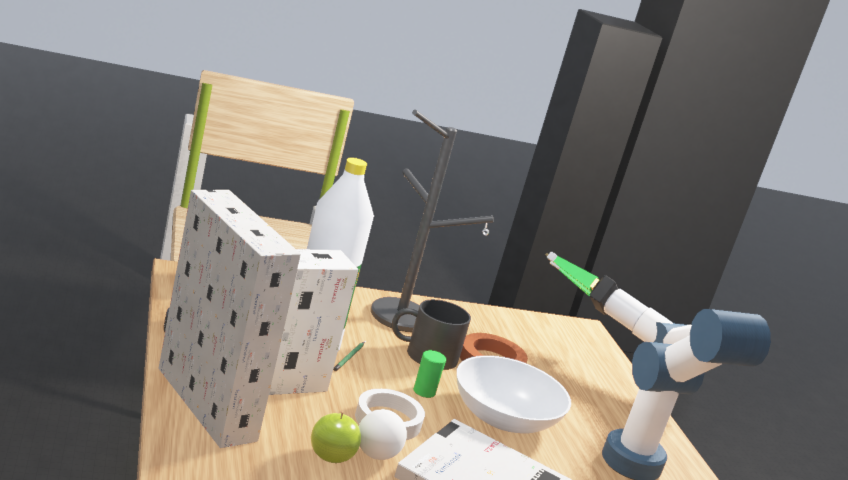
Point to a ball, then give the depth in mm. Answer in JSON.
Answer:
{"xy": [382, 434], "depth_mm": 1358}

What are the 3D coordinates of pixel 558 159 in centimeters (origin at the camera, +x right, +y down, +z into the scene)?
(44.8, -26.8, 343.7)

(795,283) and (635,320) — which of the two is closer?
(635,320)

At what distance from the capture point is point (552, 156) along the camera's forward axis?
348.9 centimetres

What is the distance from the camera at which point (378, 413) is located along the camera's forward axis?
1379mm

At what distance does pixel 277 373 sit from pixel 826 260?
4.869m

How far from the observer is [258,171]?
15.371ft

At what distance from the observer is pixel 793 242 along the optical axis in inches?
230.38

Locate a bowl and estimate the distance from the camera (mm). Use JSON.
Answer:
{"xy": [511, 394], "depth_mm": 1638}

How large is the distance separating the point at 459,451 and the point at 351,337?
351 mm

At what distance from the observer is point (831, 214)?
21.971 ft

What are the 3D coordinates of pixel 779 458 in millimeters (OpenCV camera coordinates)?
(1172, 720, 3399)

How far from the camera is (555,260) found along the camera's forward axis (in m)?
1.849

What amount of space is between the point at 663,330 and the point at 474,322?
1.128 ft

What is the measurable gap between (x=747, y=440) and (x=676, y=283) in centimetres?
63.0

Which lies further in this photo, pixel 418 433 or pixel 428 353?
pixel 428 353

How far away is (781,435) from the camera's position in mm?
3558

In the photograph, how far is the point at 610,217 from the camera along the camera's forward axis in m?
3.618

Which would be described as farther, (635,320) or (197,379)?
(635,320)
